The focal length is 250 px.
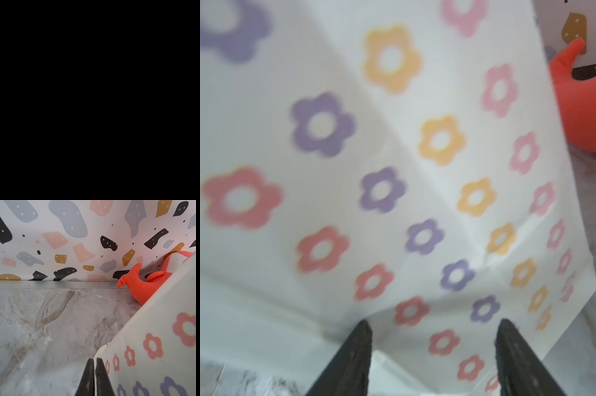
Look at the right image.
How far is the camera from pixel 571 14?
0.720ft

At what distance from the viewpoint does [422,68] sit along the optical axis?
0.235 ft

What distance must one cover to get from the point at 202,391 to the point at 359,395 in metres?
0.367

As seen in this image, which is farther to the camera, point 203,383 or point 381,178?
point 203,383

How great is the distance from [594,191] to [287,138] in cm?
22.2

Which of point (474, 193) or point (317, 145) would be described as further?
point (474, 193)

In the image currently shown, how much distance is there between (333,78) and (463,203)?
0.189ft

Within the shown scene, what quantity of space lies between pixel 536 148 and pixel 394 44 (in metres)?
0.069

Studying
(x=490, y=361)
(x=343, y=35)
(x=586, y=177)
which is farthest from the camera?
(x=586, y=177)

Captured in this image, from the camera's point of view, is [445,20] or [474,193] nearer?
[445,20]

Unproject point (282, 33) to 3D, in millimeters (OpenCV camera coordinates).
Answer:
(-25, -34, 59)

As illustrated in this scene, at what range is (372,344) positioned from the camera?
96 mm

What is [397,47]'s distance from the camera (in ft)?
0.221

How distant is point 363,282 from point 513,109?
0.080m

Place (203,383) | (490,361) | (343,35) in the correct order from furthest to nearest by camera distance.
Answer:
(203,383) → (490,361) → (343,35)

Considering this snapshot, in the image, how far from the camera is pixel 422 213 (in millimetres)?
88

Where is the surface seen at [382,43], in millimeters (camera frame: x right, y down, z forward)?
(-4, -38, 66)

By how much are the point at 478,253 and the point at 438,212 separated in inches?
1.13

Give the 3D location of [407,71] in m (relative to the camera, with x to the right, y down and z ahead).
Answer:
(0.003, -0.034, 0.070)

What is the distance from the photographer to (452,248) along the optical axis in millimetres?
97

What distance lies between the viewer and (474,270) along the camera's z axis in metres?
0.104

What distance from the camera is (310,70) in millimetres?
63

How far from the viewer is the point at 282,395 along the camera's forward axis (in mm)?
261
